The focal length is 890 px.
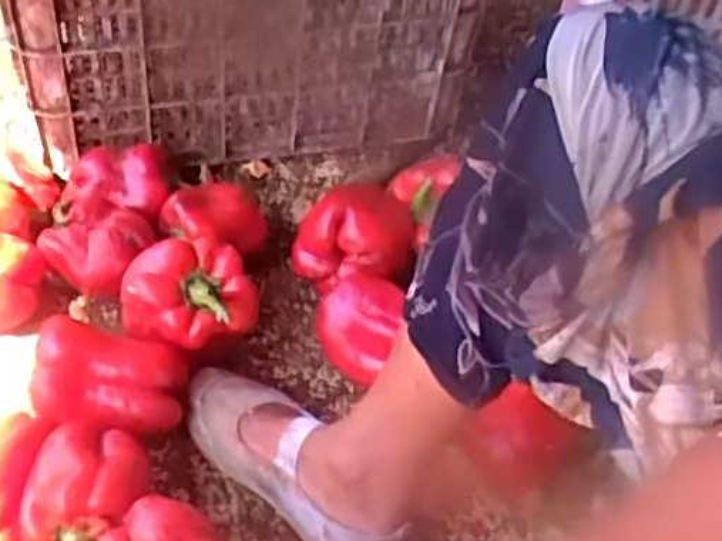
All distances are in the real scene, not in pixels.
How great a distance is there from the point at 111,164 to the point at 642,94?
58.7 centimetres

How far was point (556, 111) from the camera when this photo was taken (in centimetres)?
48.9

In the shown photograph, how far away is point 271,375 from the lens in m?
0.848

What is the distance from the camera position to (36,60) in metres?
0.845

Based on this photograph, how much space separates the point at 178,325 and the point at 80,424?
0.122 meters

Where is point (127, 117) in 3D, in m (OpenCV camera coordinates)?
(-0.254, -0.166, 0.935)

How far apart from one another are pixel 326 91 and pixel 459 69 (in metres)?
0.153

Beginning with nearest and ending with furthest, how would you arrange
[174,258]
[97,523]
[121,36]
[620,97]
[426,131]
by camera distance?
[620,97], [97,523], [174,258], [121,36], [426,131]

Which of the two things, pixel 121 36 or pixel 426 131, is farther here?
pixel 426 131

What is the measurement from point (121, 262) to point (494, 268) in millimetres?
424

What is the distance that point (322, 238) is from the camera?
89.6cm

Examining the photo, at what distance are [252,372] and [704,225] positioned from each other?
0.495 meters

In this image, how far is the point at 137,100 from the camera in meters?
0.917

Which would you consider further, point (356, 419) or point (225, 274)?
point (225, 274)

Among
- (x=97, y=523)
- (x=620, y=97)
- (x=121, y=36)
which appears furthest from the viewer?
(x=121, y=36)

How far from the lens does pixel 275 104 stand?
103.7 cm

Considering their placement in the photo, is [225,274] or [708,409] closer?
[708,409]

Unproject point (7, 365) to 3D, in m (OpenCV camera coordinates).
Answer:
(-0.339, 0.092, 0.819)

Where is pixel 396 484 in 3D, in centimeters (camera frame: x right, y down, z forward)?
(2.5, 16.1, 68.0)

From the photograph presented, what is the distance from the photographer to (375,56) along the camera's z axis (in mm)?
996

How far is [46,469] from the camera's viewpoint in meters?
0.655

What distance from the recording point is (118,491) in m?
0.656

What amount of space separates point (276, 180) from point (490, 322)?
52.1 centimetres
